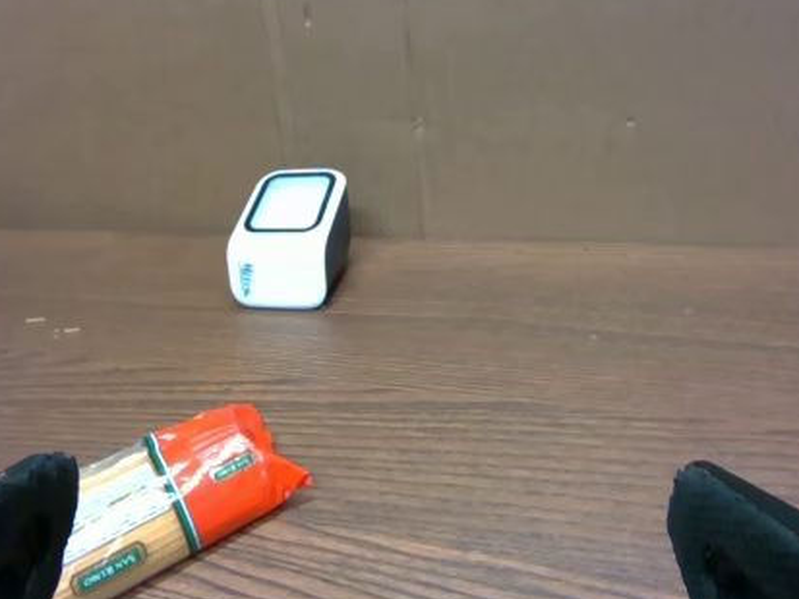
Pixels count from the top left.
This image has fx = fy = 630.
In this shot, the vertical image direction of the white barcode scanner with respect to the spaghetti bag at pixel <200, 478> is up.
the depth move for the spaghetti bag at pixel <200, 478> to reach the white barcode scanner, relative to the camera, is farther
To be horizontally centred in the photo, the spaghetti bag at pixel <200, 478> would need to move right.
